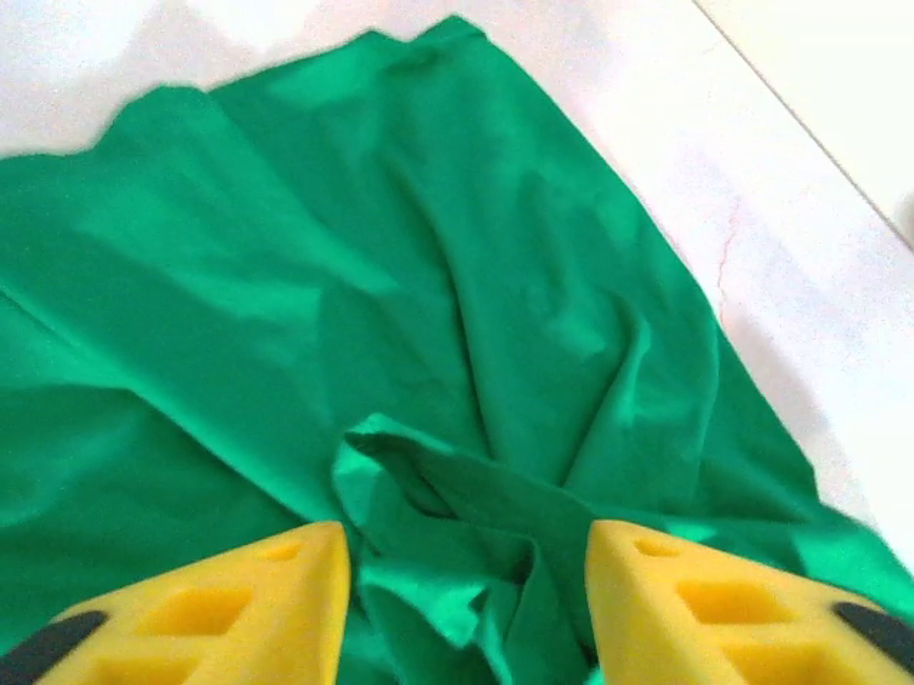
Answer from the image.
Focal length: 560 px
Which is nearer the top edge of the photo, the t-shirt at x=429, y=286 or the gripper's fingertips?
The t-shirt at x=429, y=286.
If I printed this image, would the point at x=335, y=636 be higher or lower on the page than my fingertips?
Lower.
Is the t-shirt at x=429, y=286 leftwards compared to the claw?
yes
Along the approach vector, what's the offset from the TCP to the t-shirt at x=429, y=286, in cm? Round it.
Approximately 19 cm.
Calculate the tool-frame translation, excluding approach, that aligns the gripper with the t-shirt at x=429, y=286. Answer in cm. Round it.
Left: 2 cm, down: 2 cm.
